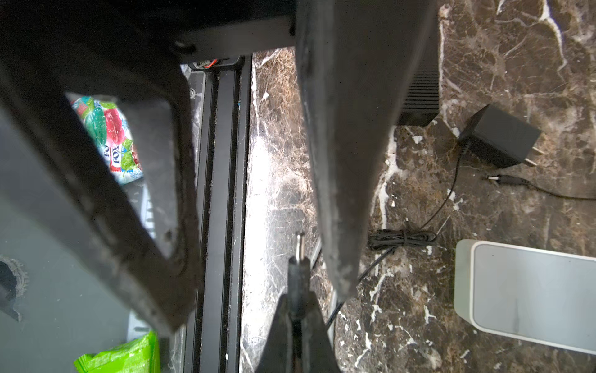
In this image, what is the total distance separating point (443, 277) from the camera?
0.202 meters

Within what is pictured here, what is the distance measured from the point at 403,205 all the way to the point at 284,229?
12.7cm

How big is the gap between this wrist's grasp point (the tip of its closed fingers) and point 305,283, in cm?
2.7

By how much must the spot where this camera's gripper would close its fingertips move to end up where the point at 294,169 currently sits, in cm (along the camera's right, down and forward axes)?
(-0.4, -6.6, 14.3)

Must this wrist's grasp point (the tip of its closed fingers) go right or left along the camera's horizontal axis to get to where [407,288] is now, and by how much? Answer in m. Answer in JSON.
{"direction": "right", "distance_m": 0.108}

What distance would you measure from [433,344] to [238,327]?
19.1cm

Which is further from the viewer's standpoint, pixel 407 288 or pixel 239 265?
pixel 239 265

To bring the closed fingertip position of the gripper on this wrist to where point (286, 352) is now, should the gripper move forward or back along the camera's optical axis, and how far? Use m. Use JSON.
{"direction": "back", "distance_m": 0.032}

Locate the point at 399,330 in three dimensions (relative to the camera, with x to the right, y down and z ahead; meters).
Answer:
(0.098, 0.131, 0.200)

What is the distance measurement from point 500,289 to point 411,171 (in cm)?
11.8

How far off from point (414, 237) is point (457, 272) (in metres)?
0.045

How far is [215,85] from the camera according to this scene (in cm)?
27.0

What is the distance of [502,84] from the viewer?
223mm

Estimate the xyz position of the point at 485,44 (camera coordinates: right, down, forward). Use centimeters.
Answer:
(20.9, -14.6, 23.2)

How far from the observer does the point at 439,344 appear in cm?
19.4

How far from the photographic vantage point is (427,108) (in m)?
0.201

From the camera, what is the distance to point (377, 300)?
0.206 metres

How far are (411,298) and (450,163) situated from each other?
5.28 inches

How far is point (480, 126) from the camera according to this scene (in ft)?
0.634

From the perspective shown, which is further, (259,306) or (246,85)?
(246,85)

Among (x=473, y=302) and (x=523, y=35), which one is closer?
(x=473, y=302)

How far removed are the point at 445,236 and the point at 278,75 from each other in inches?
9.83

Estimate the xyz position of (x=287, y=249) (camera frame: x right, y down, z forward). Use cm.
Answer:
(-1.1, 6.5, 22.4)

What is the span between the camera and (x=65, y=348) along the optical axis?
234mm

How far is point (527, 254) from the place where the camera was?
0.177 metres
